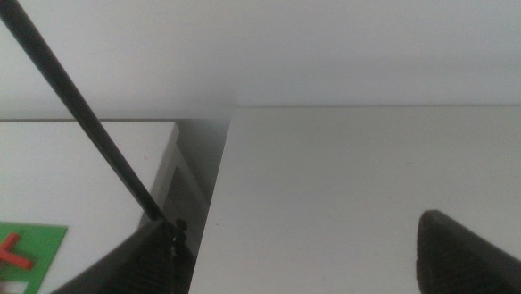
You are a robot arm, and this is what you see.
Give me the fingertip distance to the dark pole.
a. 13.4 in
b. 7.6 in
a
